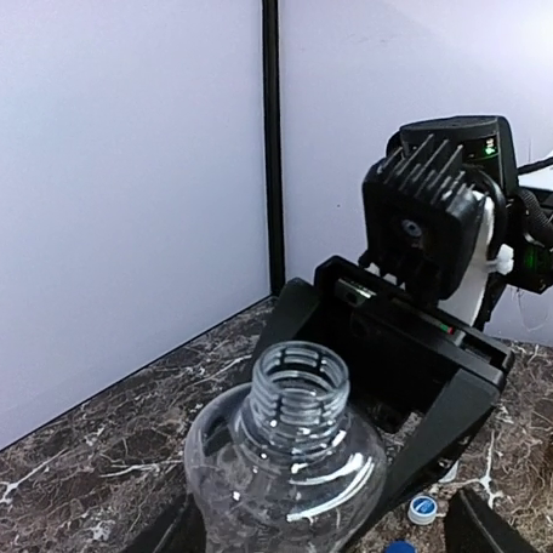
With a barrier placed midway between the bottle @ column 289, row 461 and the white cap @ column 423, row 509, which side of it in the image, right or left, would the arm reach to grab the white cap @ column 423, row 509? Right
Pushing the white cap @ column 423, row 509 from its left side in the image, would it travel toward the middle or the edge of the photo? The edge
